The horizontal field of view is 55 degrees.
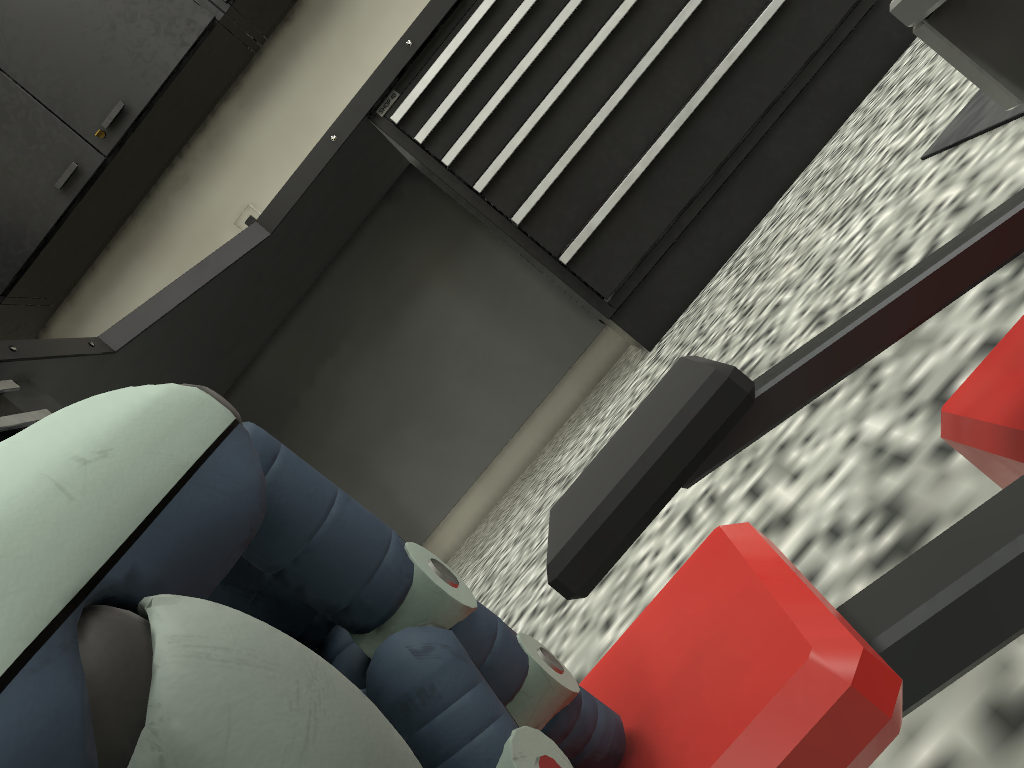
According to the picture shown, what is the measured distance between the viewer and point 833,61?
2.35 metres

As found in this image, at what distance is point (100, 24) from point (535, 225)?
142.8 cm

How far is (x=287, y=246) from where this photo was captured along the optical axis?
2611 mm

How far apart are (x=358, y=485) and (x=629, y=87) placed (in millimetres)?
1546

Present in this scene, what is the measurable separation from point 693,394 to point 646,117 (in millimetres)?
2170

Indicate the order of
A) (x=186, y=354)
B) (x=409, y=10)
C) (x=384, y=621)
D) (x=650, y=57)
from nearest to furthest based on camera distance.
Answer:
(x=384, y=621)
(x=650, y=57)
(x=186, y=354)
(x=409, y=10)

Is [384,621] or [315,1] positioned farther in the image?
[315,1]

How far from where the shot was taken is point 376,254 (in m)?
3.12

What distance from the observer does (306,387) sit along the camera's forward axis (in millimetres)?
3162

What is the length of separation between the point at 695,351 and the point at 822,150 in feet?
2.90

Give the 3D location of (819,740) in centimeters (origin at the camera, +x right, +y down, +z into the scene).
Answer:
(3.5, 4.1, 11.3)

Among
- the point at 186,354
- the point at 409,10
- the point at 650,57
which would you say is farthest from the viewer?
the point at 409,10

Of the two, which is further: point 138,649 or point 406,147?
point 406,147

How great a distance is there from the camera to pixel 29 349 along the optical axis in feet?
5.80

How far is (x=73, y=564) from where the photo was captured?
0.256 feet

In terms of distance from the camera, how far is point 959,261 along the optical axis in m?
0.33

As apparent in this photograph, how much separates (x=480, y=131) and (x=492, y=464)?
1.17m

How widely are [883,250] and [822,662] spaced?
102.9 cm

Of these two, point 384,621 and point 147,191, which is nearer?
point 384,621

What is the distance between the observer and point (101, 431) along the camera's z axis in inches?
3.80

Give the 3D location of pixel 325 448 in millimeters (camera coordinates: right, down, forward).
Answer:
(-604, 209, 3172)

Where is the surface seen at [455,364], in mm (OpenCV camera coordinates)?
(-181, -62, 3132)

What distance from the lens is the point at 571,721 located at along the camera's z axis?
13.8cm
